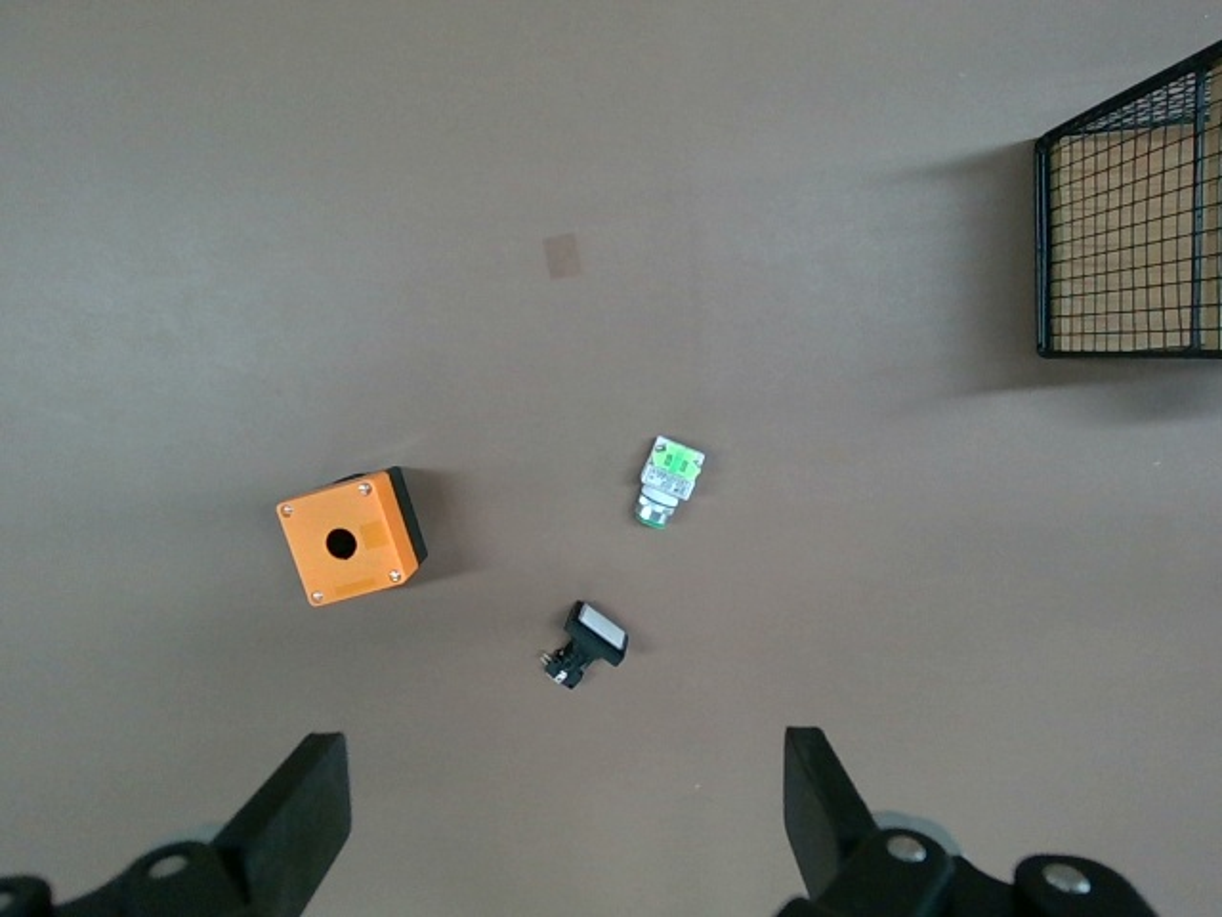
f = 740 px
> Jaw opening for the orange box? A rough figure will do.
Roughly 9 centimeters.
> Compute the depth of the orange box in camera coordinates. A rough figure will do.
Maybe 51 centimeters.
